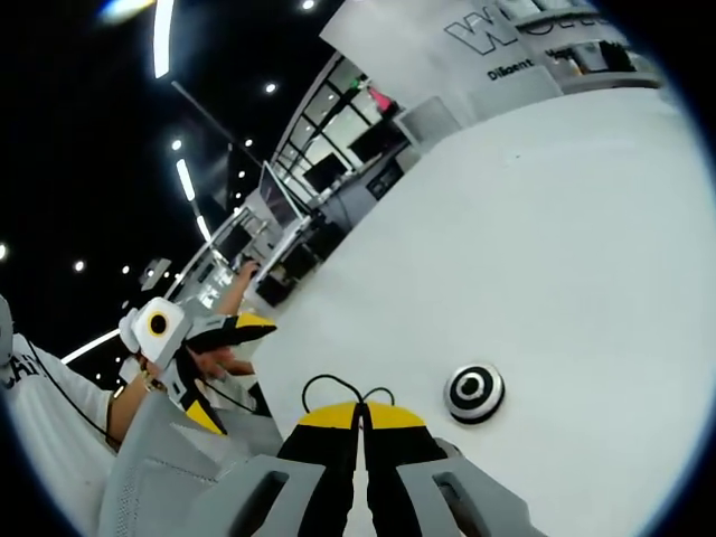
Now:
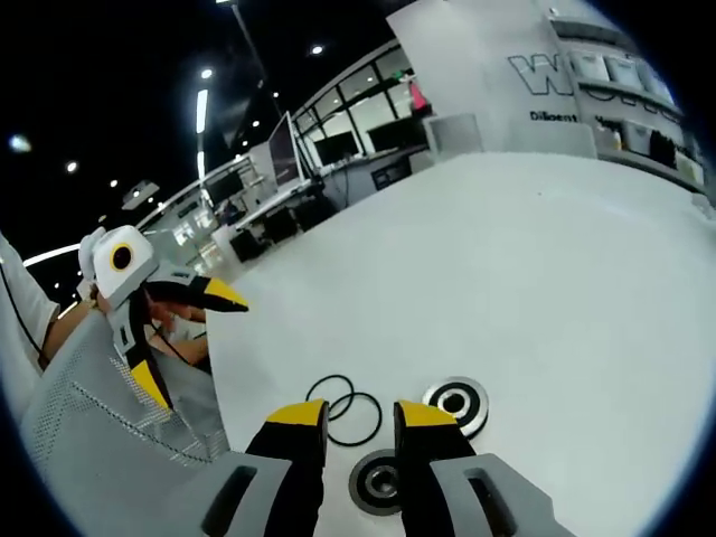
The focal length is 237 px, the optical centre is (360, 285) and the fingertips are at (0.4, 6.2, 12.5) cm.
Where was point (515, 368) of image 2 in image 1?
[523, 341]
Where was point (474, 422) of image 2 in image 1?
[490, 400]
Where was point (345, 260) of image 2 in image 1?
[363, 280]
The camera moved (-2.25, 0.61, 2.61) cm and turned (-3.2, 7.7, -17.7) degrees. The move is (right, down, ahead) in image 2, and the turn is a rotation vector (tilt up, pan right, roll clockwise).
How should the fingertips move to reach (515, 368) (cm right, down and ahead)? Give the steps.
Match in image 1: (523, 341)
Lens distortion: too large to triangulate
Depth ≈ 13.3 cm
Right of the camera ≈ 10.8 cm
Down from the camera ≈ 5.8 cm
From the fingertips = (right, down, depth) - fingertips = (10.8, 5.8, 13.3) - (0.4, 6.2, 12.5) = (10.4, -0.4, 0.8) cm
Would the fingertips close on that exact spot? no
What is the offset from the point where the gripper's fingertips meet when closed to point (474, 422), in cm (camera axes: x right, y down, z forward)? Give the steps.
Match in image 1: (490, 400)
Lens distortion: too large to triangulate
Depth ≈ 10.3 cm
Right of the camera ≈ 6.2 cm
Down from the camera ≈ 7.5 cm
From the fingertips = (right, down, depth) - fingertips = (6.2, 7.5, 10.3) - (0.4, 6.2, 12.5) = (5.8, 1.3, -2.2) cm
Would the fingertips close on that exact spot? no
